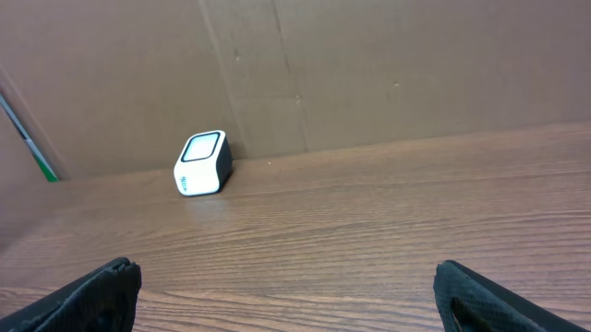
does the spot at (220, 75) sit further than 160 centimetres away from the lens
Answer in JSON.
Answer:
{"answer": false}
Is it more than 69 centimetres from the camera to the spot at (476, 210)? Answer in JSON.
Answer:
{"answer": false}
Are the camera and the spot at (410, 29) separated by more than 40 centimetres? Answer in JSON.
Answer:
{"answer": true}
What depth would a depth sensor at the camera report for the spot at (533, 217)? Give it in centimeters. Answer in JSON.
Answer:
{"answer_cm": 34.1}
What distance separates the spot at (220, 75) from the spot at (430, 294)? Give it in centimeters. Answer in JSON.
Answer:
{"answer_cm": 54.9}
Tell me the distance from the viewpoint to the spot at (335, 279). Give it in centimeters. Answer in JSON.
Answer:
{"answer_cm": 32.6}
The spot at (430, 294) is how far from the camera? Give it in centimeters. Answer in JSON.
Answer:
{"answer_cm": 28.4}
